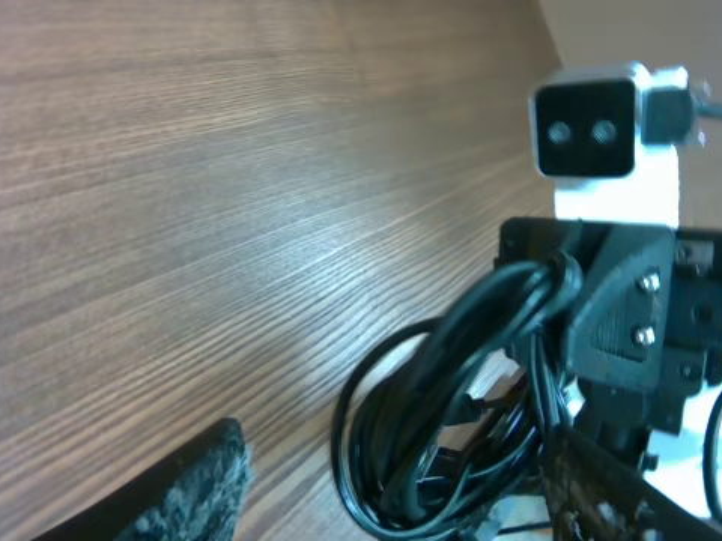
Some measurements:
The spot at (11,23) lies at roughly thirty centimetres from the camera.
The spot at (549,44) is at a depth of seventy-six centimetres.
Of the spot at (3,230) and the spot at (409,302), the shallower in depth is the spot at (3,230).
Between the spot at (409,302) and the spot at (209,498), the distance is thirty-eight centimetres.
From the lens, the spot at (209,498) is about eight centimetres away.
